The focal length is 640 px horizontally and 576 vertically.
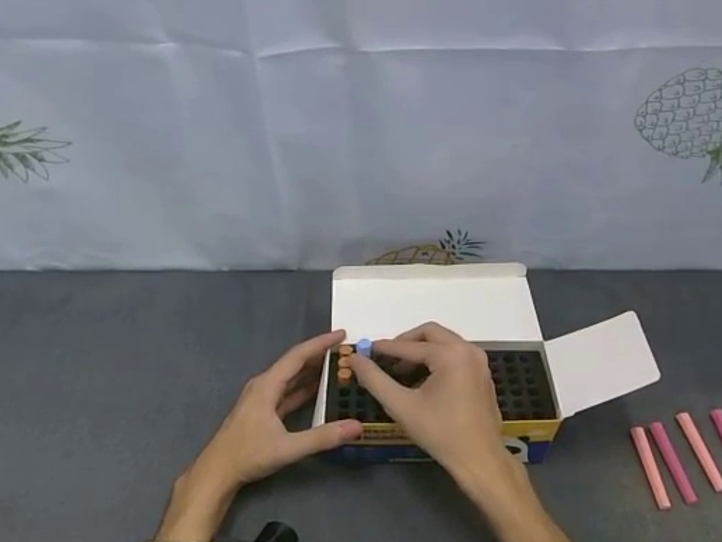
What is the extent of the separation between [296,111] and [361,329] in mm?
199

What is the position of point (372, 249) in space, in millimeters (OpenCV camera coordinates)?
(11, -24, 650)

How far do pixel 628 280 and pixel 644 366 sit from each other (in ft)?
0.831

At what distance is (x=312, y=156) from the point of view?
55.0 centimetres

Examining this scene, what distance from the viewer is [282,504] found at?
0.497 m

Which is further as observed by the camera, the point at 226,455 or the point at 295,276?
the point at 295,276

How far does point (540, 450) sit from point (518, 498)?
124 millimetres

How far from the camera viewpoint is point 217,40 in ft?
1.508

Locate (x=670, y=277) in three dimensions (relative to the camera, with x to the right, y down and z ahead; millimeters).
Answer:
(327, 8, 677)

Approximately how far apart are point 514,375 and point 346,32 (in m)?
0.313

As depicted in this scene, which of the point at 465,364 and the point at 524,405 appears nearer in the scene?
the point at 465,364

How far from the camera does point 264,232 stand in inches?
24.79

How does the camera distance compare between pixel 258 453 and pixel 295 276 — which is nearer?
pixel 258 453

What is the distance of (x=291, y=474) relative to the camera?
51.6cm

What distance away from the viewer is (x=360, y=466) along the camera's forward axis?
519mm

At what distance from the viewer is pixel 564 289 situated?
2.270 feet

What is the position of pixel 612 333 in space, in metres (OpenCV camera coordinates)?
(0.190, 0.052, 0.482)

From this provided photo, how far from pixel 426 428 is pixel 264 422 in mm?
134

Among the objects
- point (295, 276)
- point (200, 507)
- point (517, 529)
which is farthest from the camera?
point (295, 276)

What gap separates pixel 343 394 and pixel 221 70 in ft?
0.945

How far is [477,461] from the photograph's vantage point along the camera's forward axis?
15.81 inches

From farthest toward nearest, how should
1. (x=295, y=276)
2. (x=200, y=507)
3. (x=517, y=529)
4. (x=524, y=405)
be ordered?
(x=295, y=276) > (x=524, y=405) > (x=200, y=507) > (x=517, y=529)

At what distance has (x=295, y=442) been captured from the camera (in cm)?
47.0
